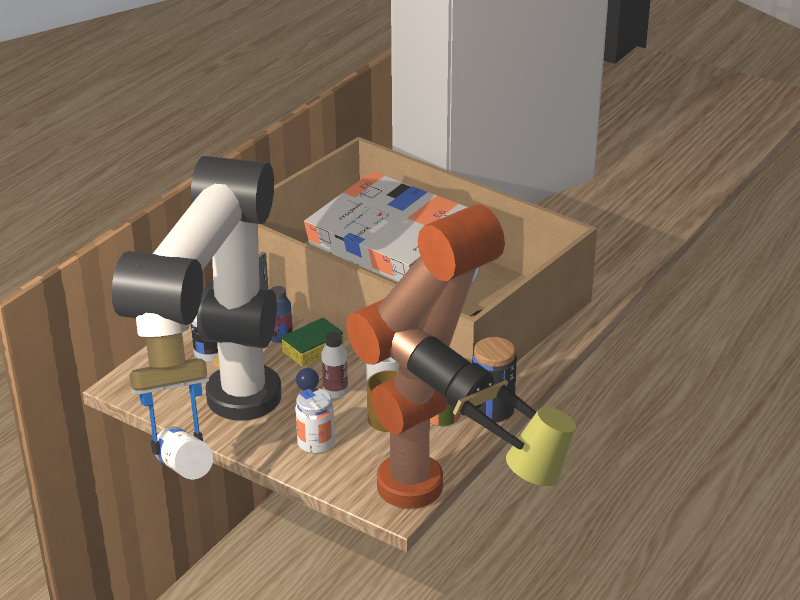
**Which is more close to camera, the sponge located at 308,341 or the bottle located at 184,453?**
The bottle

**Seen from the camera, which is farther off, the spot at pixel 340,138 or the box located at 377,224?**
The spot at pixel 340,138

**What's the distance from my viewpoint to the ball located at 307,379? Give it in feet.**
8.9 feet

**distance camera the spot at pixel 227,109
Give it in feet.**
18.2 feet

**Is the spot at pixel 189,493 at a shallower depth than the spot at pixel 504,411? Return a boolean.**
False

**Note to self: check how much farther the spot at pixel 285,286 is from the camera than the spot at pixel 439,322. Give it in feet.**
2.3 feet

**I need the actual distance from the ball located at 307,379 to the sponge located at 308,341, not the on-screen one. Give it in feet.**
0.4 feet

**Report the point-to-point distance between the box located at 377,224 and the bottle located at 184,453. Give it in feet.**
2.4 feet

